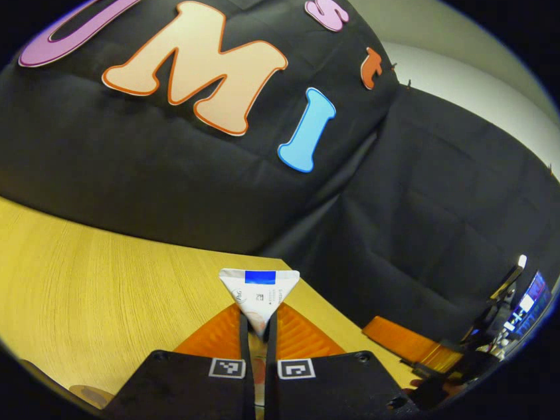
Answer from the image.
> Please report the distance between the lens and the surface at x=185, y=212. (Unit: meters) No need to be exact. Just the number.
0.46
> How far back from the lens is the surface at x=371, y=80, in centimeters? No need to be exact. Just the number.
59
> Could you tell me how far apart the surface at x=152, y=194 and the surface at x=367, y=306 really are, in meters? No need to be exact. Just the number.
0.75
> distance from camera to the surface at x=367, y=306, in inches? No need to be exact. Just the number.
25
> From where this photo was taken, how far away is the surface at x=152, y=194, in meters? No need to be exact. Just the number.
0.39
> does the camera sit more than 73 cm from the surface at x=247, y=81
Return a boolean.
False
